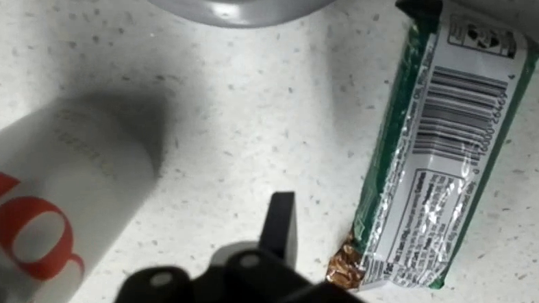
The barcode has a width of 2.5 centimetres.
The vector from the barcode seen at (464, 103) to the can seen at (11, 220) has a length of 14.0 centimetres.
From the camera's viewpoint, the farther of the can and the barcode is the barcode.
